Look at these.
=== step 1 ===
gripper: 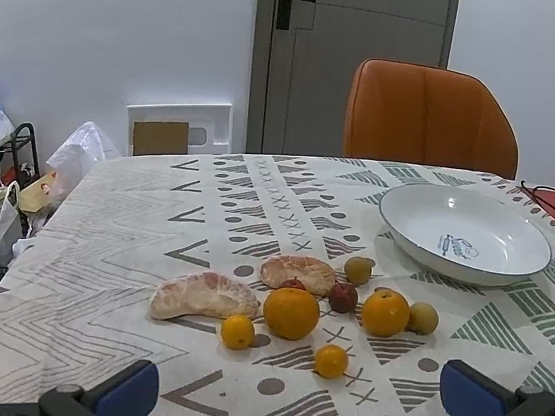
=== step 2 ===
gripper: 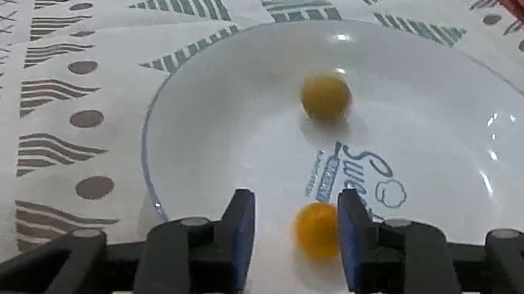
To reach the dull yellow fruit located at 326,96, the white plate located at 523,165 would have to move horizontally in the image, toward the left.
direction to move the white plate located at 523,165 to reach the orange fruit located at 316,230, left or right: left
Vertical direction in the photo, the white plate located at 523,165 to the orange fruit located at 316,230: down.
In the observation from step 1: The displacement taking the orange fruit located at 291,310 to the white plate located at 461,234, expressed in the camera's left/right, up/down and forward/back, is 20.4 cm right, 6.9 cm up and 18.5 cm forward.
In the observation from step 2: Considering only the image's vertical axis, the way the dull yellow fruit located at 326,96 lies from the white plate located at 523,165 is up.
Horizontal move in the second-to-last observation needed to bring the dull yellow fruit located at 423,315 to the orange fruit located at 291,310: left.
